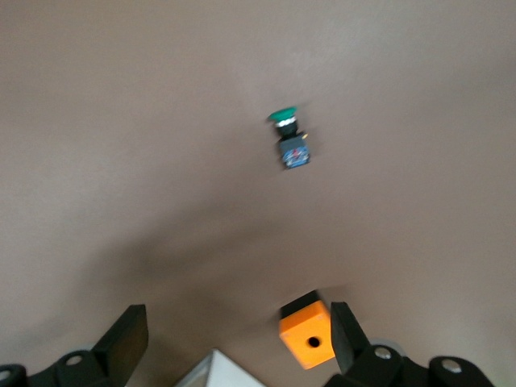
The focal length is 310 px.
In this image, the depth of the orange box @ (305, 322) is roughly eighteen inches.
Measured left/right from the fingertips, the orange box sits three inches to the right.
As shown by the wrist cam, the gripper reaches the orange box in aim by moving down.
